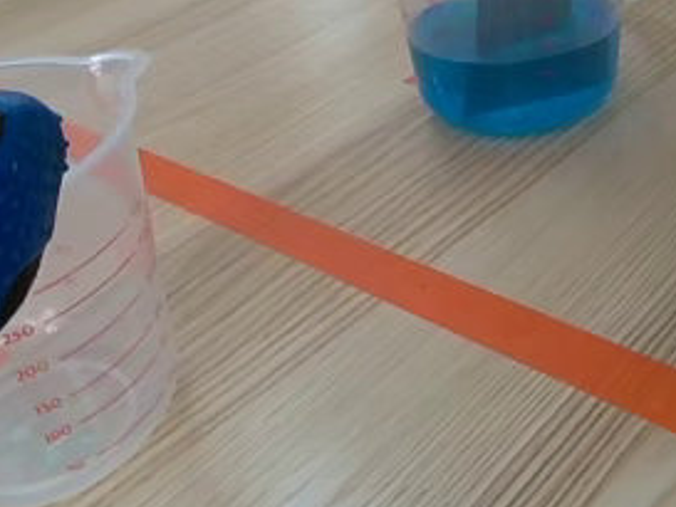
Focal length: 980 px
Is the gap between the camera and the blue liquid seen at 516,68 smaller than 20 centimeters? No
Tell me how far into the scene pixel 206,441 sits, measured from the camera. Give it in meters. Roughly 0.253 meters
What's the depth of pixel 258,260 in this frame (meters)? Roughly 0.314 meters
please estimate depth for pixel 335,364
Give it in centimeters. Roughly 26.8 centimeters
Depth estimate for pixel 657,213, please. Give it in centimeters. Roughly 30.3 centimeters
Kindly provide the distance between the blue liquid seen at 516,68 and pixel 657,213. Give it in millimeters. Roughly 71 millimeters
